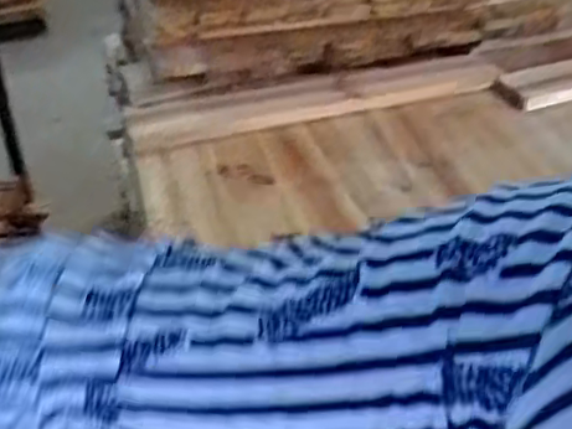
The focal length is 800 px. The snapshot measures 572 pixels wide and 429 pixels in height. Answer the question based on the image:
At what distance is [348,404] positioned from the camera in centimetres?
22.4

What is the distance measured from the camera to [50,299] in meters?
0.26

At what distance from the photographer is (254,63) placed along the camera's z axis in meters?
1.07

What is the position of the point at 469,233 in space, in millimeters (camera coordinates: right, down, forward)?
(51, 5, 223)

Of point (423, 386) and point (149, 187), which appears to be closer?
point (423, 386)

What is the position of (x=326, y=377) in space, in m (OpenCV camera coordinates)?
(0.011, 0.046, 0.226)

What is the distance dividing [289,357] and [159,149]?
69.3cm

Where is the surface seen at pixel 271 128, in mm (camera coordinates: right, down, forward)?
(-17, -100, 928)

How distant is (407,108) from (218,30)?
0.26 meters

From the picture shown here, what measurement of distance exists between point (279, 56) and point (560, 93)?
0.35 metres

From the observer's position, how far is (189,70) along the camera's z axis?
1.05 metres

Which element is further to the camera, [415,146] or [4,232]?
[4,232]

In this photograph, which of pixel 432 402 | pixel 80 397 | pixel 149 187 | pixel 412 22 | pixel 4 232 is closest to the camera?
pixel 432 402

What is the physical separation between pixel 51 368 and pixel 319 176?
632mm

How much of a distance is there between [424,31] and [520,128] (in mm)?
198

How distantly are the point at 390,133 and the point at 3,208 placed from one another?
170.1 cm

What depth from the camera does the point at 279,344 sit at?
0.23 m

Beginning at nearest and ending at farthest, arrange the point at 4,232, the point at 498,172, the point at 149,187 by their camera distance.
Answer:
1. the point at 149,187
2. the point at 498,172
3. the point at 4,232

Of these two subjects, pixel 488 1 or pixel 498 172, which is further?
pixel 488 1

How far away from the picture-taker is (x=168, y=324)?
250mm

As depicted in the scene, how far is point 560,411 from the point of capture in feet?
0.64

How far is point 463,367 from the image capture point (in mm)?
209

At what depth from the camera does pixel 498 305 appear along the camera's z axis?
0.21m
